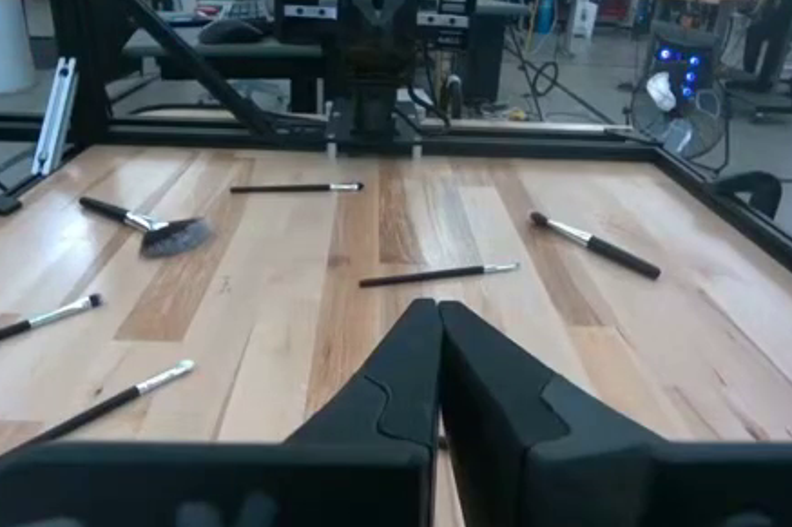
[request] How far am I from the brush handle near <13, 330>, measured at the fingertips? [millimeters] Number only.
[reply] 383
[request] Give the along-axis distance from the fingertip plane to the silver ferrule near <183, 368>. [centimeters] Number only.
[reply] 21.6
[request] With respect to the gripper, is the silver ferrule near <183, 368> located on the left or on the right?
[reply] left
